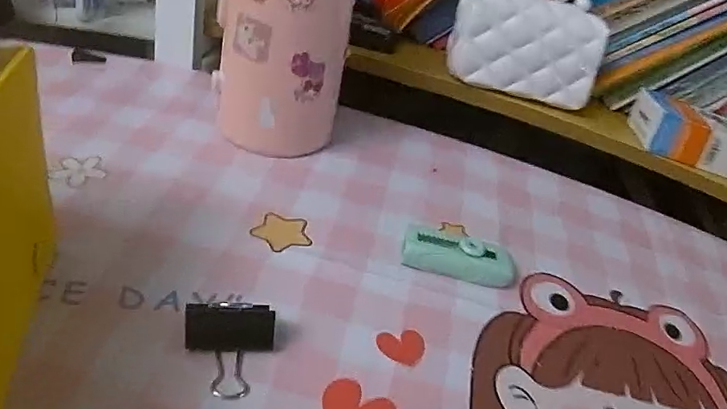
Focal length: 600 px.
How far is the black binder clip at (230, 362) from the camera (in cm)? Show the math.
Actual span: about 4.5 cm
Endpoints: (230, 302), (230, 399)
Span in pixels = 399 - 302 = 97 px
Distance = focal length * actual span / span in pixels = 600 * 4.5 / 97 = 27.8 cm
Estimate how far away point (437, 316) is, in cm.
32.3
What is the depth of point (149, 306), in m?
0.299
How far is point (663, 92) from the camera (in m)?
0.467
